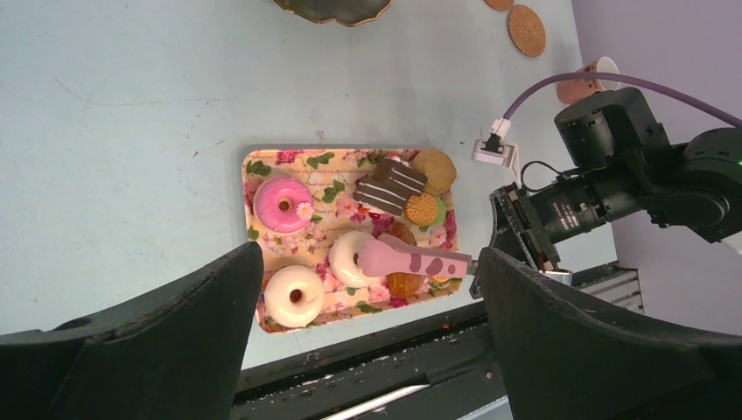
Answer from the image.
Identify whether the pink donut @ [284, 201] is left or right of the gripper in the image.

left

What forward advance puts the fingertips level with the pink donut @ [284, 201]? [centimetres]

20.8 cm

How far to the left or right of where the gripper is pointing is the tray @ [328, 168]? [centimetres]

5.5 cm left

With 38 cm more along my pointing direction, would I still be short of the tray @ [328, 168]? Yes or no?

no

